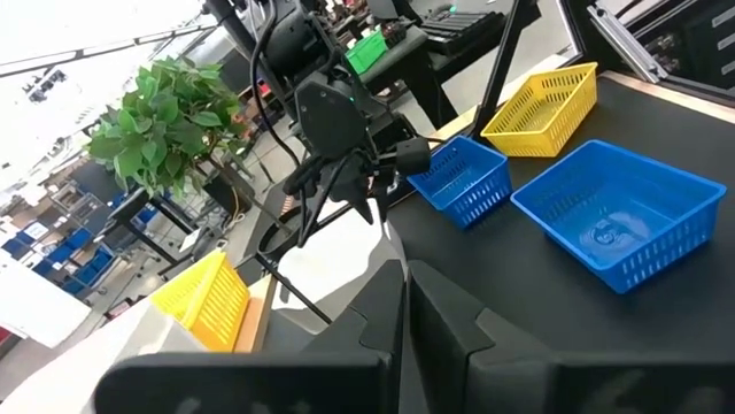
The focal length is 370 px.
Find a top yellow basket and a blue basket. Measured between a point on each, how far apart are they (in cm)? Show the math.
Top yellow basket: at (563, 109), depth ≈ 49.2 cm
Blue basket: at (624, 207), depth ≈ 38.3 cm
Difference across the image ≈ 13.1 cm
Depth difference = 49.2 − 38.3 = 10.9 cm
Total distance = √(difference across the image² + depth difference²) = √(13.1² + 10.9²) = 17.0 cm
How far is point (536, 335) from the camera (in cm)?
34.6
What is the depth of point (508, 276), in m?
0.413
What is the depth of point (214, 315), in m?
0.359
